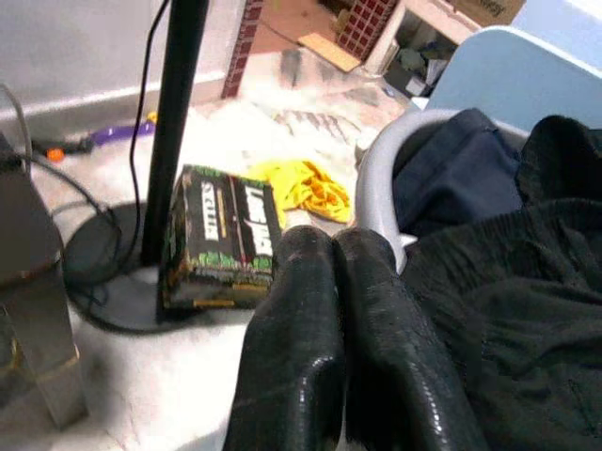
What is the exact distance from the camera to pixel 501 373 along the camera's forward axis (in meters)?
0.099

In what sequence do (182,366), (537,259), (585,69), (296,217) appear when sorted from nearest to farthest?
1. (537,259)
2. (585,69)
3. (182,366)
4. (296,217)

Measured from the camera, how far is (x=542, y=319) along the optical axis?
11.6 cm

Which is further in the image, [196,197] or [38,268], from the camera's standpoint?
[196,197]

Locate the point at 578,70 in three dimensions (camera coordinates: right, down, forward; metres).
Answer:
(0.251, -0.143, 0.343)

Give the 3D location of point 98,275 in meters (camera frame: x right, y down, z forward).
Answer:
(-0.393, 0.093, 0.718)

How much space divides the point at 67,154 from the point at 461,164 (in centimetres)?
91.5

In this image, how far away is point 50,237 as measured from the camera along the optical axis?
297mm

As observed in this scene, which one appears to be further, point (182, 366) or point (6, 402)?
point (182, 366)

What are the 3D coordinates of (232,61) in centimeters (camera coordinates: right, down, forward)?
(-22.2, -51.6, 117.0)

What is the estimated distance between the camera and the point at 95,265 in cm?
72.7

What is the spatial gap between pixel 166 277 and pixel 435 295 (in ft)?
2.257

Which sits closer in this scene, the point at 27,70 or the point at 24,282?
the point at 24,282

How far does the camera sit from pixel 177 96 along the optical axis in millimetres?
522

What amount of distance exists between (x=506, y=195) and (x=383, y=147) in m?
0.118

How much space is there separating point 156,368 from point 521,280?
70.5 centimetres

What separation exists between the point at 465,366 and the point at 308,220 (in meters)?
0.969

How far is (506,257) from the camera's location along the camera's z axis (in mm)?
209

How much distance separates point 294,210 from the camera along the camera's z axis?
3.505ft

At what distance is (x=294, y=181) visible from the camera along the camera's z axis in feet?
3.557

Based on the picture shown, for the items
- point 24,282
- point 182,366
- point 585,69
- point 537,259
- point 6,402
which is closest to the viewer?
point 537,259

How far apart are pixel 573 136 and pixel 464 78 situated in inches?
4.84

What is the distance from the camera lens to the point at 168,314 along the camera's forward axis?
736mm
